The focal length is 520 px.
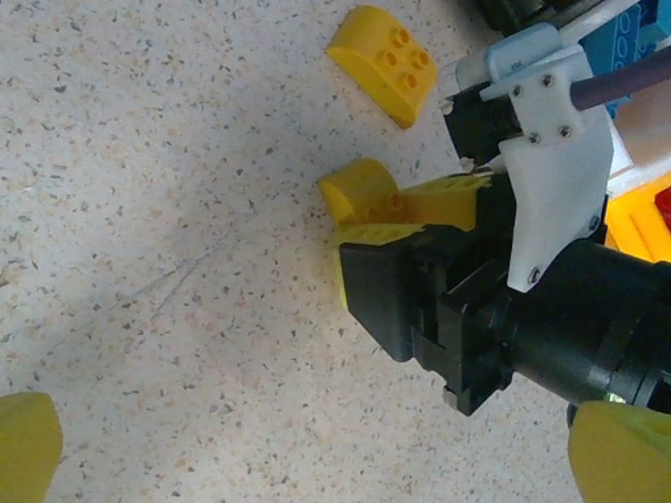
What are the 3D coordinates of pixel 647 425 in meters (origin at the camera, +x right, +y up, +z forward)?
(0.047, -0.026, 0.081)

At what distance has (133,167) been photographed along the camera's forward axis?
204 mm

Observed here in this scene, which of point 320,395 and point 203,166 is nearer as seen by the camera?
point 203,166

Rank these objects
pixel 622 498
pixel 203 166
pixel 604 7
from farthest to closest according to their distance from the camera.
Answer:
pixel 604 7, pixel 203 166, pixel 622 498

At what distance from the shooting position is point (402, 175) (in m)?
0.289

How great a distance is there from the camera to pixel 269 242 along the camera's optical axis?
0.240m

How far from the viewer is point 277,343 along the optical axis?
24.3cm

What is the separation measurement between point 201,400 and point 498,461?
0.681 ft

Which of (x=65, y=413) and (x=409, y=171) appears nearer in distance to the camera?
(x=65, y=413)

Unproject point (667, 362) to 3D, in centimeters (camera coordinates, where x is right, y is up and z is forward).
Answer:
(9.6, -3.2, 15.5)

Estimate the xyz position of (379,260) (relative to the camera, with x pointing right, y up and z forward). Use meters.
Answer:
(0.017, -0.003, 0.199)

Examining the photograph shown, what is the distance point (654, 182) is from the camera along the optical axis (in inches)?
13.48

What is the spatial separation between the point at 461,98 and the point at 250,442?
171 millimetres

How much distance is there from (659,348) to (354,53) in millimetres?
180

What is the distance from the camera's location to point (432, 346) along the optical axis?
19.3 cm

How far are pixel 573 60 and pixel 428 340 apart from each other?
10.4cm

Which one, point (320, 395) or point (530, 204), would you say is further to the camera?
point (320, 395)

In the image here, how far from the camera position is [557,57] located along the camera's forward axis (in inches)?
6.02

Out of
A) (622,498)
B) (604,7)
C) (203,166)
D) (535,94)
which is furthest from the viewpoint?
(604,7)

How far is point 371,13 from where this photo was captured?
259 mm

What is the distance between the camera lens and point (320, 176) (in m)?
0.257

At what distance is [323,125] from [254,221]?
0.063 meters

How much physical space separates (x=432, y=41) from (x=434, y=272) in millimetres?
178
